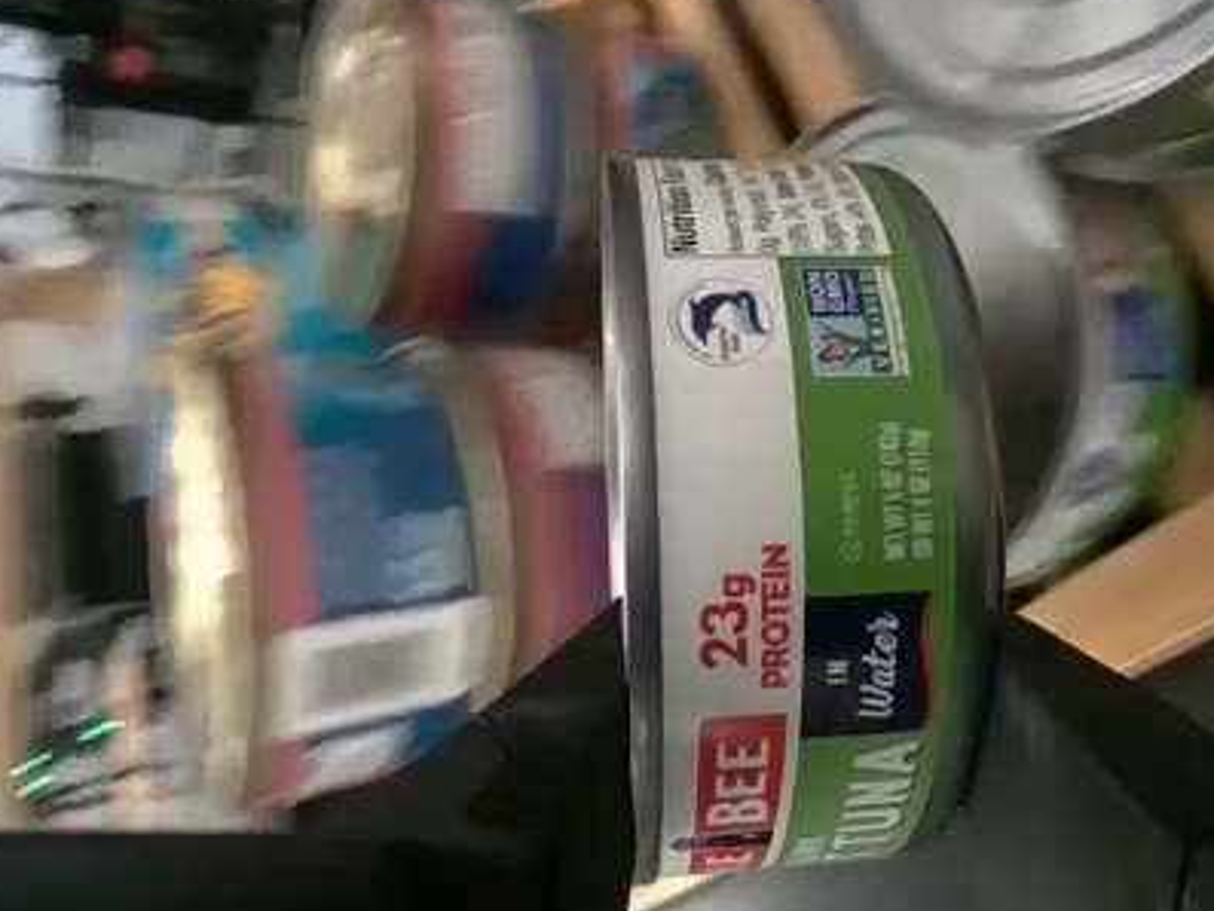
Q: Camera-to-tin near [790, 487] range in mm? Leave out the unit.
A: 83
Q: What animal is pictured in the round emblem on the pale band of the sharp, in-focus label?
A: The round emblem shows a dolphin.
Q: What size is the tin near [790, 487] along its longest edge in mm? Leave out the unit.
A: 69
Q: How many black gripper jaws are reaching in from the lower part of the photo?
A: There are two black gripper jaws.
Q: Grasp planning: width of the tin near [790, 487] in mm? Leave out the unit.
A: 33
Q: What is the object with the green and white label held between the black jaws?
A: It is a can of tuna in water.
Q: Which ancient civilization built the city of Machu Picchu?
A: The Inca
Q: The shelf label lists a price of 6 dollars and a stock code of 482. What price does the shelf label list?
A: 6 dollars
